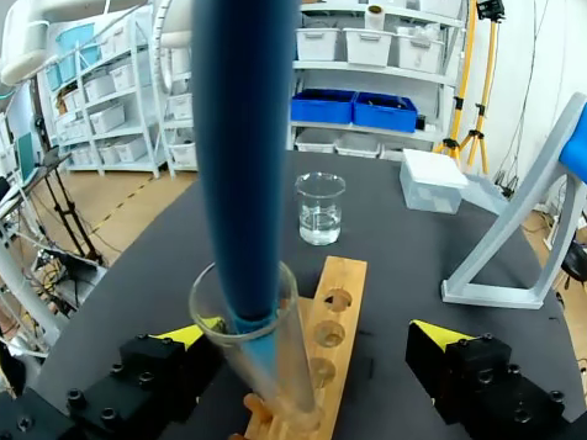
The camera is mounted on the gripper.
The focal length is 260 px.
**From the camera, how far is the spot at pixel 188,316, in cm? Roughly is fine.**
Maybe 27 centimetres.

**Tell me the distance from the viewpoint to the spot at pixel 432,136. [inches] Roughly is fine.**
Around 60 inches.

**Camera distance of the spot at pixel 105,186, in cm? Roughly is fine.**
Estimated at 240 centimetres.

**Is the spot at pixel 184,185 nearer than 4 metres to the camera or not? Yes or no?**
yes

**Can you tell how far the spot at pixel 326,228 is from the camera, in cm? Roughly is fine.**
34 centimetres, roughly.

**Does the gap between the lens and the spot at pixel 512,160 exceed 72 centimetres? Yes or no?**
yes

